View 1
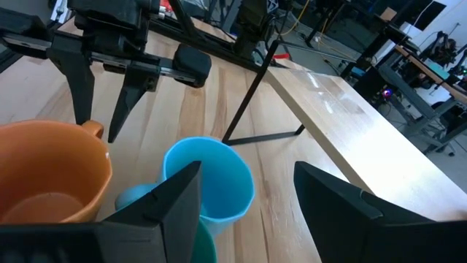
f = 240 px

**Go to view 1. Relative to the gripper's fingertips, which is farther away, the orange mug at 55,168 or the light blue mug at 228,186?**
orange mug

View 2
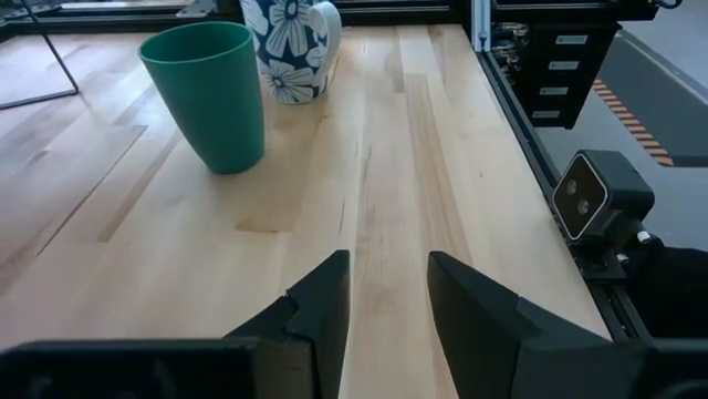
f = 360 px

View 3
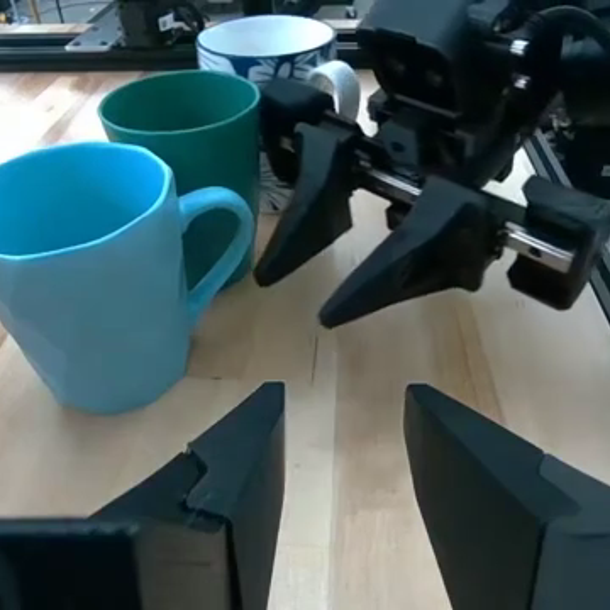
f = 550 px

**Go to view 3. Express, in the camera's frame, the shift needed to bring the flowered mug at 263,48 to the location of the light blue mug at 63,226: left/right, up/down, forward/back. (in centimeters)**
left 9.1, then down 10.5, then back 4.5

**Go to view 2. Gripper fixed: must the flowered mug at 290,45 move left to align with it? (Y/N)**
N

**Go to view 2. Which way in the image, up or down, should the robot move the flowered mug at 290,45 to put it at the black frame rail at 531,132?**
down

